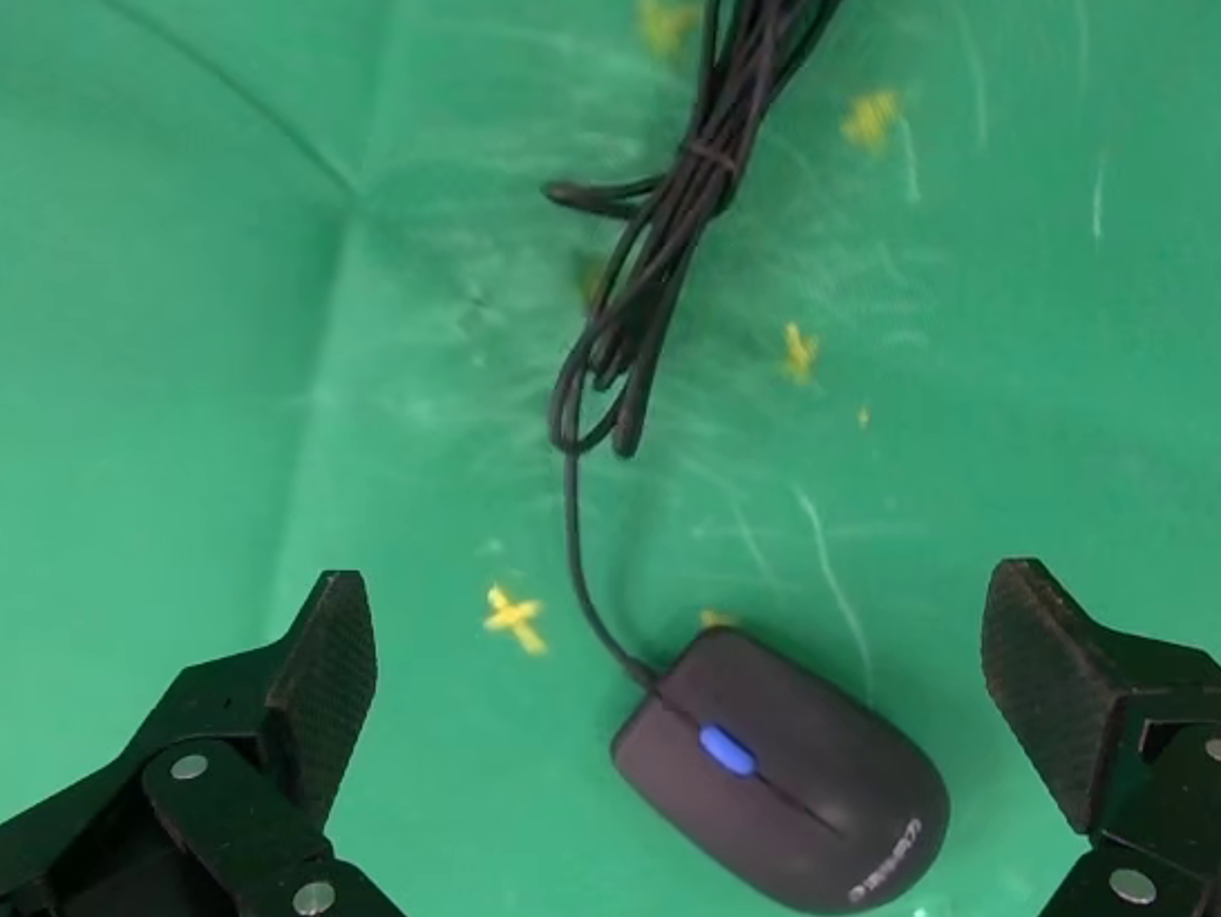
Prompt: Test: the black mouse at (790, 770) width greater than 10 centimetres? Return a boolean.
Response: false

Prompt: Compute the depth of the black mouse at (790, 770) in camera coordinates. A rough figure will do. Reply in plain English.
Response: In this image, the depth of the black mouse at (790, 770) is roughly 11 inches.

